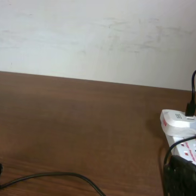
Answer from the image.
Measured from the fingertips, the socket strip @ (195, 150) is 11.7 in away.
